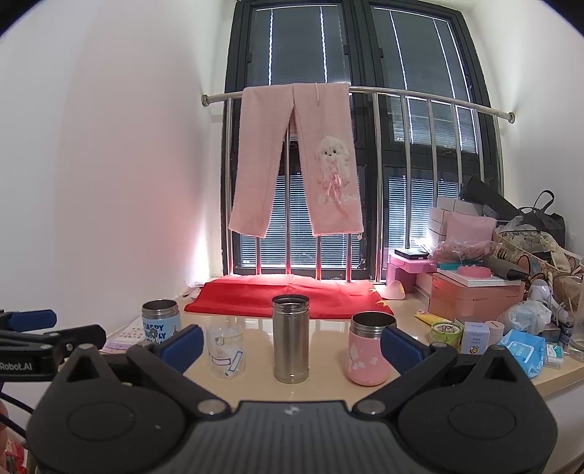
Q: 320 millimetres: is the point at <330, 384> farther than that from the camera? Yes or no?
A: Yes
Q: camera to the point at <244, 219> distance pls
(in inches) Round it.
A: Seen from the camera, the point at <244, 219> lies at a depth of 42 inches.
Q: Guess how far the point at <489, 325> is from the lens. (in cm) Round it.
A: Looking through the camera, the point at <489, 325> is about 50 centimetres away.
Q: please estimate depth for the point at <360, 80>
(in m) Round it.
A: The point at <360, 80> is at a depth of 1.07 metres.
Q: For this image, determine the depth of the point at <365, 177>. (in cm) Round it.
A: The point at <365, 177> has a depth from the camera of 113 centimetres.
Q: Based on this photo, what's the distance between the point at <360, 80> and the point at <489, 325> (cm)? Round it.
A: The vector from the point at <360, 80> to the point at <489, 325> has a length of 117 centimetres.
